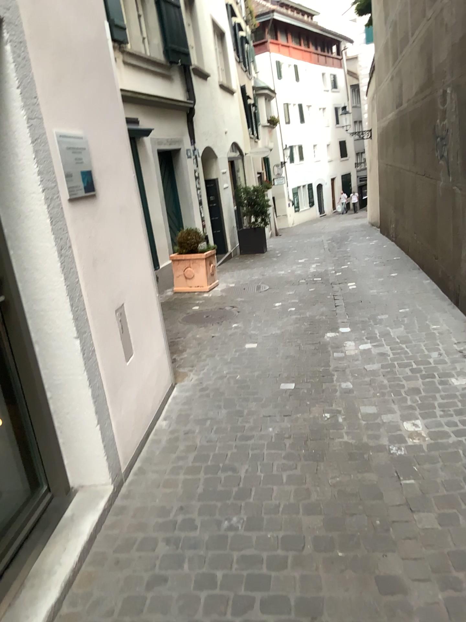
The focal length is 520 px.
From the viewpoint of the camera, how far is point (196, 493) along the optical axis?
249 cm

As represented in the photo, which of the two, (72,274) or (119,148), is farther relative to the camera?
(119,148)

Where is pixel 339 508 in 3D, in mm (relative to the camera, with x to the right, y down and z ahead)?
(466, 874, 2277)

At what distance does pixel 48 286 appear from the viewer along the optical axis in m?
2.23

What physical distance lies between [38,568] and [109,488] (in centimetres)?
52

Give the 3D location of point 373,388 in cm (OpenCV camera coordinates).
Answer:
(94, 53, 346)

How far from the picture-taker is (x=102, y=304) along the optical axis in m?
2.64

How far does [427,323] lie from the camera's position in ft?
15.1

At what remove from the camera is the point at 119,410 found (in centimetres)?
272

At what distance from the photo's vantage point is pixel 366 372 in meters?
3.77

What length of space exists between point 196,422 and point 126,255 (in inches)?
44.3

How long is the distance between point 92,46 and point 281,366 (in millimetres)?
2524

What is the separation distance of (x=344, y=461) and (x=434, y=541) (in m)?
0.66

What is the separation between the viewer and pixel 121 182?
320 cm

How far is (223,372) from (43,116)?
2399 mm

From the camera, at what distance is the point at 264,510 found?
2312 millimetres

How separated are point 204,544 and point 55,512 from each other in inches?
27.8

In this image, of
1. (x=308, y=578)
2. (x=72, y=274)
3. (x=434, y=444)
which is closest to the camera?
(x=308, y=578)

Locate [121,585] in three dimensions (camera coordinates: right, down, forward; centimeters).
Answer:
(-43, 105, 196)

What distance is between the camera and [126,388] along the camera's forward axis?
9.31 feet

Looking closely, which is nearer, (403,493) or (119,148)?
(403,493)

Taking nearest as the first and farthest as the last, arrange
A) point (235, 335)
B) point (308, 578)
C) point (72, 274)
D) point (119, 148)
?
1. point (308, 578)
2. point (72, 274)
3. point (119, 148)
4. point (235, 335)

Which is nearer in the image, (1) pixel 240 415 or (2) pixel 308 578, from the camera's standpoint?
(2) pixel 308 578
